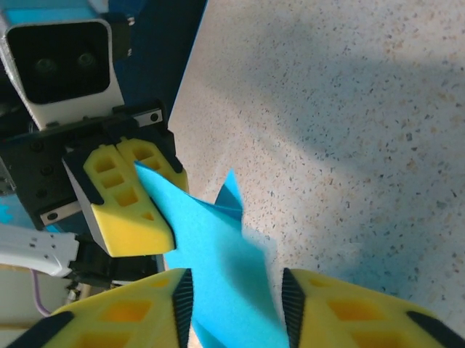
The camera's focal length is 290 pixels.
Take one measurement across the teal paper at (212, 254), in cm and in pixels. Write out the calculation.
Real size ≈ 2.7 cm
Edges: (172, 268), (249, 243)
Size in the image = √((249 − 172)² + (268 − 243)²) = 81 px
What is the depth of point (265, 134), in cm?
28.6
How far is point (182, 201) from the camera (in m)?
0.12
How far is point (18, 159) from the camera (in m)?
0.15
